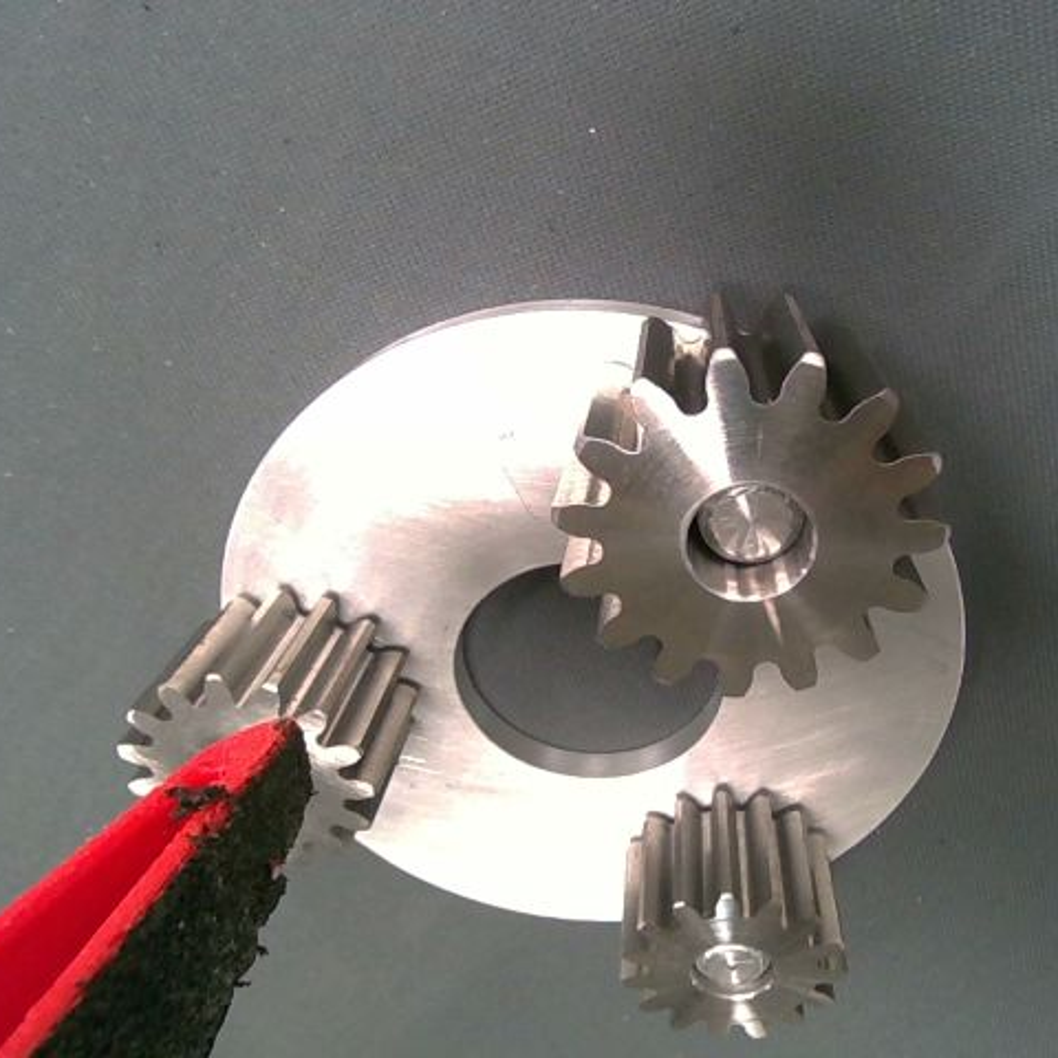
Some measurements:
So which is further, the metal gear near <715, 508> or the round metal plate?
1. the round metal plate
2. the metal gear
1
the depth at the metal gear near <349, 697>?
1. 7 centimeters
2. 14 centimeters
2
